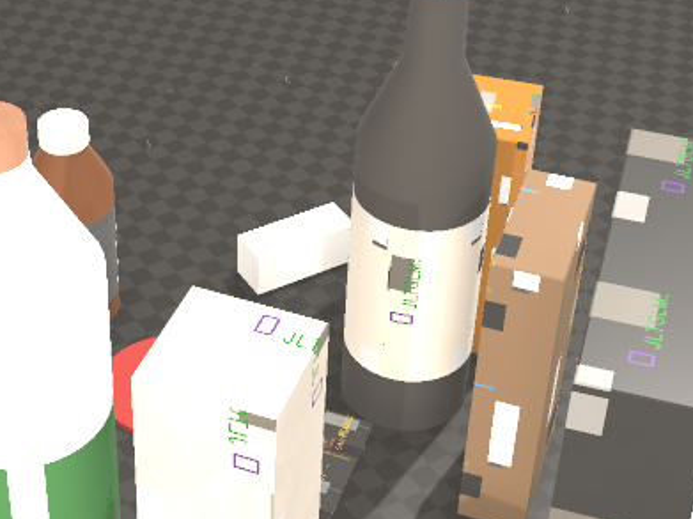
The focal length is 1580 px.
[request] Compute the depth of the point at (610, 25) in camera coordinates. Measure in cm. Leave out the unit.
[reply] 132
[request] Who is nearer to the camera, the point at (543, 220) or the point at (661, 438)?
[reply] point at (661, 438)
[request] How distant is the point at (543, 220) from the point at (638, 379) in cm? Leave out the unit.
[reply] 23
[request] What's the camera's distance to the box at (523, 346) in cm? Leave out the unit.
[reply] 81
